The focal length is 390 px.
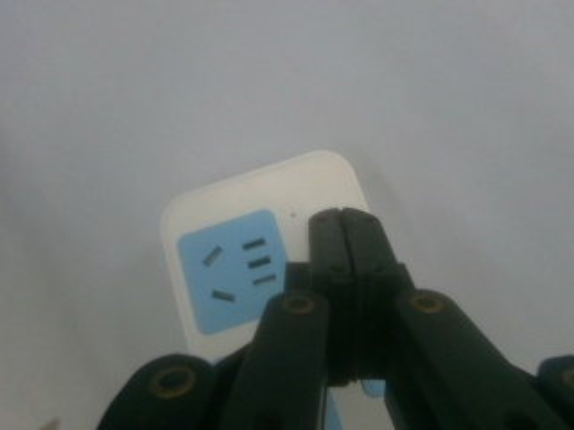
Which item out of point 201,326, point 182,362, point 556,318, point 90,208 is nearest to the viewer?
point 182,362

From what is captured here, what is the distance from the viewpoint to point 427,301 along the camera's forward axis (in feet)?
0.237

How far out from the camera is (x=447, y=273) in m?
0.156

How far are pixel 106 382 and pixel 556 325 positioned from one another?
0.179 meters

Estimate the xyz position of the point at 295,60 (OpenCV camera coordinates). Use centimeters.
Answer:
(0.4, -7.2, 18.1)

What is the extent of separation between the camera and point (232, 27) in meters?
0.186

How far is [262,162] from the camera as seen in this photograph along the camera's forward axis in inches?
6.73

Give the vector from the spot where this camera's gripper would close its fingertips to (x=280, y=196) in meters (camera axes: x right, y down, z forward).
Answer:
(-0.016, -0.013, 0.026)

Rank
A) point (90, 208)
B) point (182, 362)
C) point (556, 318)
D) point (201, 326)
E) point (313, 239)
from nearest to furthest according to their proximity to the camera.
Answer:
1. point (182, 362)
2. point (313, 239)
3. point (201, 326)
4. point (556, 318)
5. point (90, 208)

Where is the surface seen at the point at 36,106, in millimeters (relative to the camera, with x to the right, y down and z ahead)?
(-114, -50, 183)

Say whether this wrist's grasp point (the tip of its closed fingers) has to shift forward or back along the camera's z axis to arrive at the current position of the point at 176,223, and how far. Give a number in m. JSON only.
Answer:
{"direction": "forward", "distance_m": 0.025}

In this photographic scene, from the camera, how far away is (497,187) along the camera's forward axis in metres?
0.163

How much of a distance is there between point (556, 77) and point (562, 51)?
1.5 centimetres

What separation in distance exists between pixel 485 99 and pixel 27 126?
0.680ft

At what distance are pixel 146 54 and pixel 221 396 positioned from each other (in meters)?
0.172

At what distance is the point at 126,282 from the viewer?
16.3 centimetres

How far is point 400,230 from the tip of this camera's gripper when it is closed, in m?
0.060

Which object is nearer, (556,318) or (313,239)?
(313,239)

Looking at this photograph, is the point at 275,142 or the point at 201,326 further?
the point at 275,142

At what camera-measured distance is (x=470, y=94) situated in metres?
0.172

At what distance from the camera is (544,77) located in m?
0.172

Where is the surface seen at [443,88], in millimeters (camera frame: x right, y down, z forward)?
(71, -58, 174)

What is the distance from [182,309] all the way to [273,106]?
9.7 cm

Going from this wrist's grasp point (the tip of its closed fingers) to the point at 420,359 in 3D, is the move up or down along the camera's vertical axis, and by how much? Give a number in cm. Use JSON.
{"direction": "down", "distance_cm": 1.6}

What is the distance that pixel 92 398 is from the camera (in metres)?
0.154

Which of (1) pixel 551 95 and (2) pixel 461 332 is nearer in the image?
(2) pixel 461 332

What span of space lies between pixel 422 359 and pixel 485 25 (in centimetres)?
17.9
